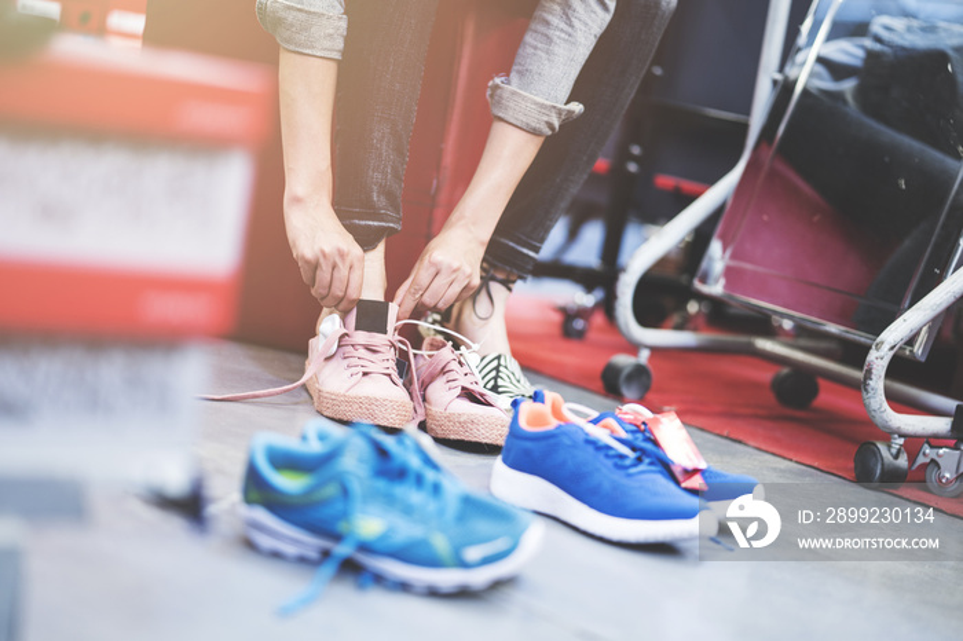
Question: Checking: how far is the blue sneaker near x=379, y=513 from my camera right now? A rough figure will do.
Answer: 1154 mm

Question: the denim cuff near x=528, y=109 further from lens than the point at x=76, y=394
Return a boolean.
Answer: true

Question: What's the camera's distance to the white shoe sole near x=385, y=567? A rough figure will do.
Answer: 1150 mm

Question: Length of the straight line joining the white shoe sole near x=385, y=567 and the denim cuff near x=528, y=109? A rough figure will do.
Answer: 686 mm

